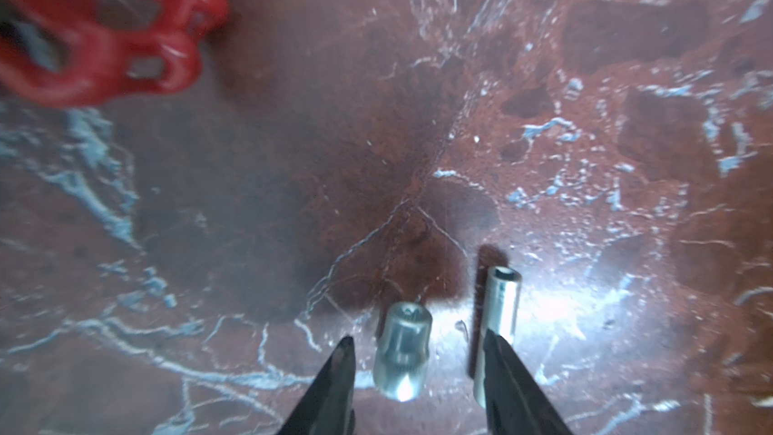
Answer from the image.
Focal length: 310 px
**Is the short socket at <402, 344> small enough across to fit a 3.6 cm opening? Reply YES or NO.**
YES

